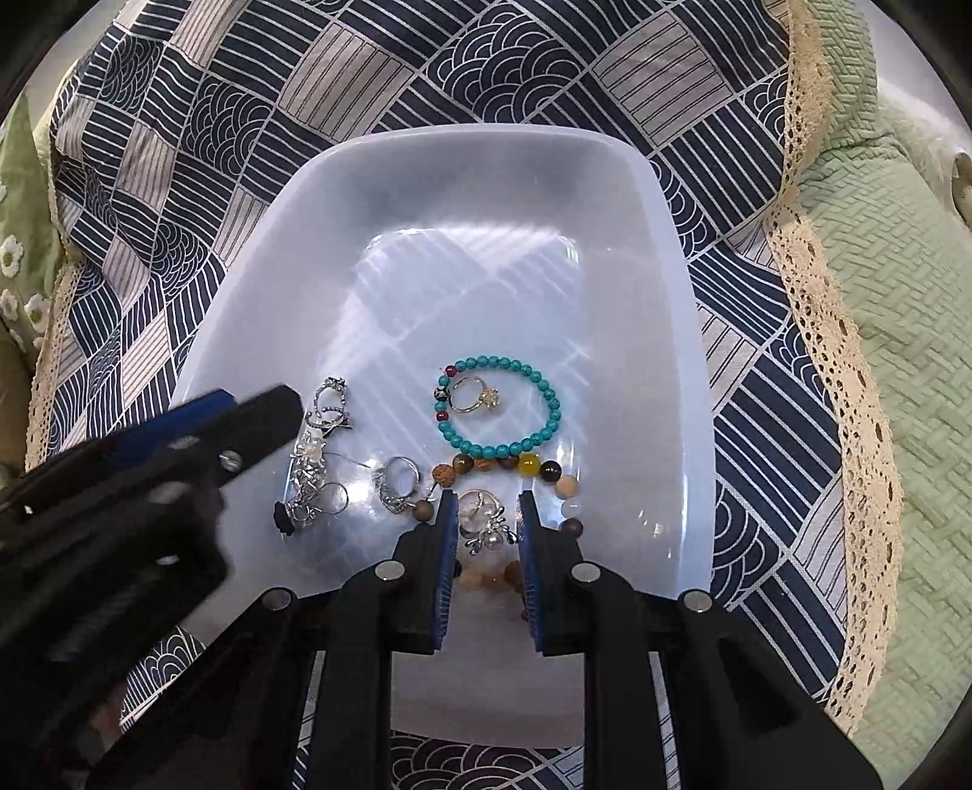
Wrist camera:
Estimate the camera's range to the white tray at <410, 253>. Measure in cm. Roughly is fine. 23
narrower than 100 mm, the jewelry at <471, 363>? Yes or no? yes
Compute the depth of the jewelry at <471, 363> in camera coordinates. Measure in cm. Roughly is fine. 19
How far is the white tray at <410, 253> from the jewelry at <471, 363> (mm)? 99
